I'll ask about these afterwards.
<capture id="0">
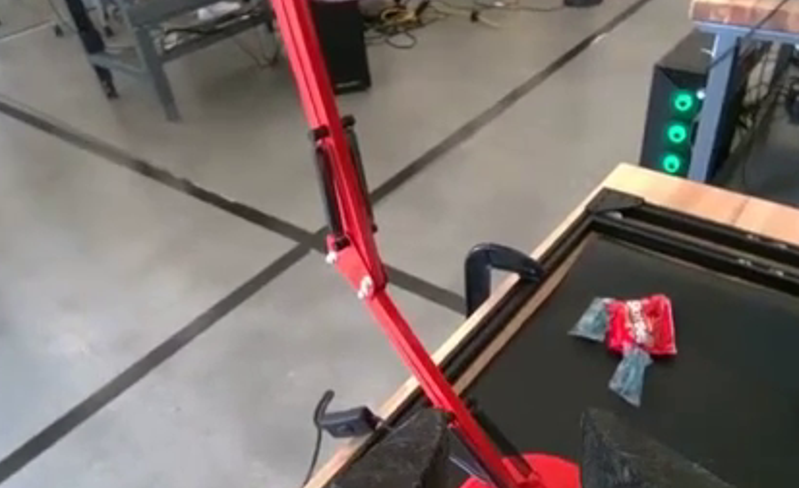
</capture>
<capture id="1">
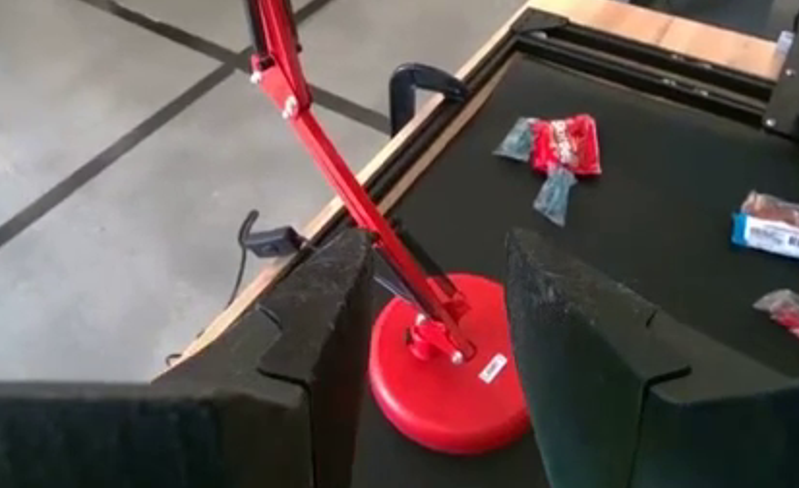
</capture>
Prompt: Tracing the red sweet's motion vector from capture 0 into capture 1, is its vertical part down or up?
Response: up

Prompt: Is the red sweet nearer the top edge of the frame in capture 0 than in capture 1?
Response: no

